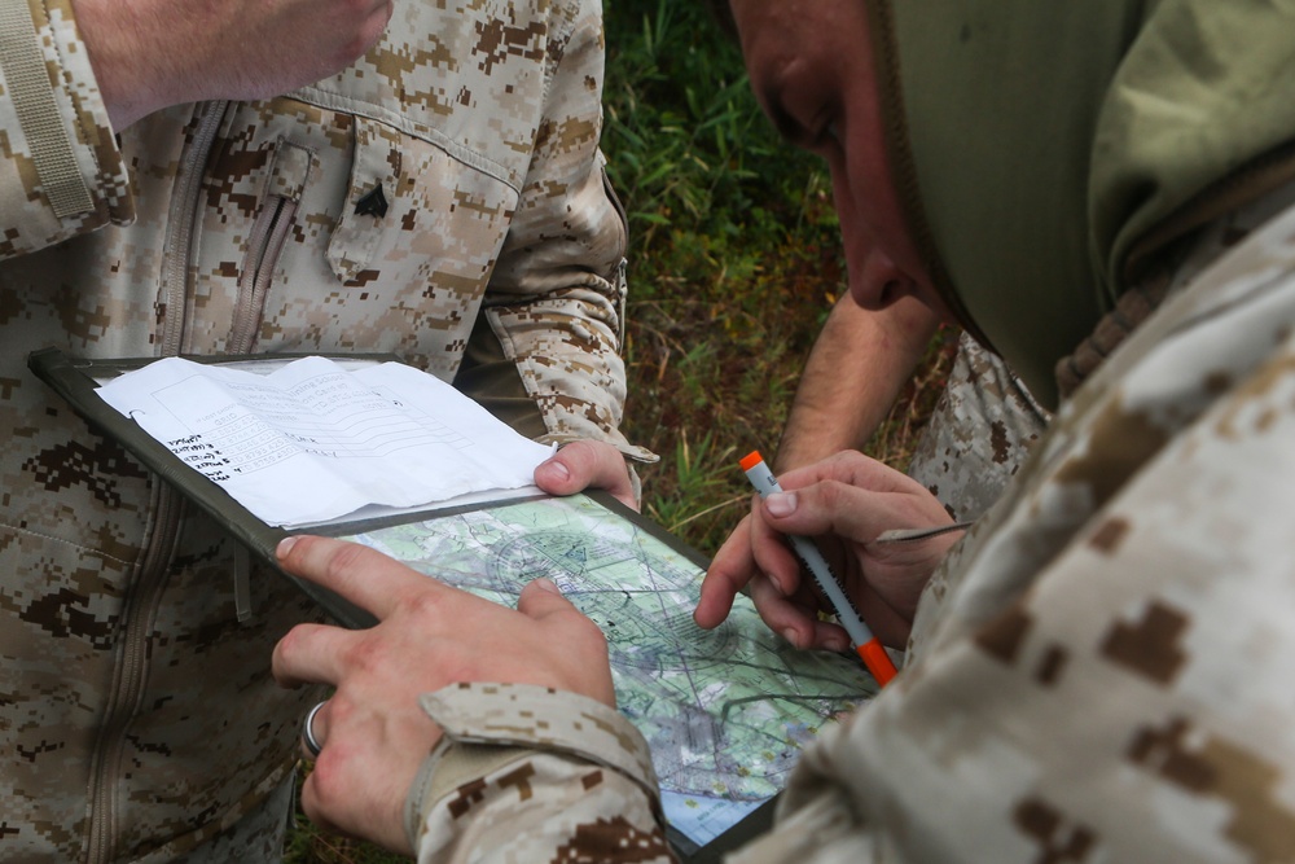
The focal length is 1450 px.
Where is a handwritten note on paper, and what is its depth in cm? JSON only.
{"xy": [324, 435], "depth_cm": 75.6}
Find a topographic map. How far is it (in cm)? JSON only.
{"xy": [652, 643], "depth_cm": 68.6}
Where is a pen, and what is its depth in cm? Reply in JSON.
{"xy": [825, 580], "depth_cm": 73.5}
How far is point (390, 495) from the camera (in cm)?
72.0
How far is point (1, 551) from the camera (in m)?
0.80
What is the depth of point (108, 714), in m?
0.84
